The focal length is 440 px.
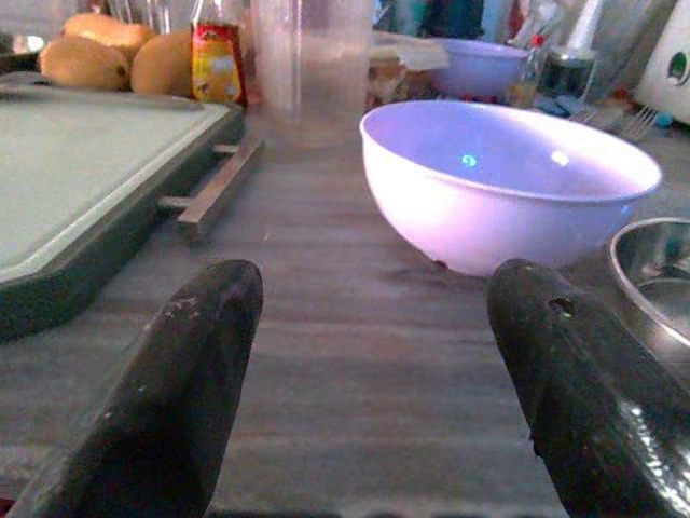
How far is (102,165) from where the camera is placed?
0.26 metres

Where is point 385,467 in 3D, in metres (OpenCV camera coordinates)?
(0.011, 0.062, 0.129)

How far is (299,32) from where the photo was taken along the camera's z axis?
0.34 meters

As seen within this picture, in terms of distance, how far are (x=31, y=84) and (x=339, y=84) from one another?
11.55 inches

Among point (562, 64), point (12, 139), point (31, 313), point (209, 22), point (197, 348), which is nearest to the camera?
point (197, 348)

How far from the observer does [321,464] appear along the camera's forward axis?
12.8 cm

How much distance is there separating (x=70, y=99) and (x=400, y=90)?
0.31 meters

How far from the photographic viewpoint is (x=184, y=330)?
66 millimetres

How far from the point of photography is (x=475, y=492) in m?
0.12

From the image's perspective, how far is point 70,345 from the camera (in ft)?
0.53

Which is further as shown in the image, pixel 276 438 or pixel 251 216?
pixel 251 216

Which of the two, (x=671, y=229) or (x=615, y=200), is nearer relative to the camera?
(x=615, y=200)

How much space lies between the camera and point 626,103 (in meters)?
0.61

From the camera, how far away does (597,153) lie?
0.24 metres

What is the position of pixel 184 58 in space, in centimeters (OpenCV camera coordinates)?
(-16.1, -19.9, 42.5)

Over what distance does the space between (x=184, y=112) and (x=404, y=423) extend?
327mm

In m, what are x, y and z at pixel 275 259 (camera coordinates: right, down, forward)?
(-0.036, 0.000, 0.214)

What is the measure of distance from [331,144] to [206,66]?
0.15m

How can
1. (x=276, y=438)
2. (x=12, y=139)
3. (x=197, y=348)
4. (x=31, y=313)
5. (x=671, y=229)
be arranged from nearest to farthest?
(x=197, y=348) < (x=276, y=438) < (x=31, y=313) < (x=671, y=229) < (x=12, y=139)

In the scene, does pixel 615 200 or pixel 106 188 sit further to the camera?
pixel 106 188

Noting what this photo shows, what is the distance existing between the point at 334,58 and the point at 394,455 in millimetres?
324

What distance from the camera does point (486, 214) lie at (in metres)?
0.18

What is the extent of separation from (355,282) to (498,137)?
5.95 inches
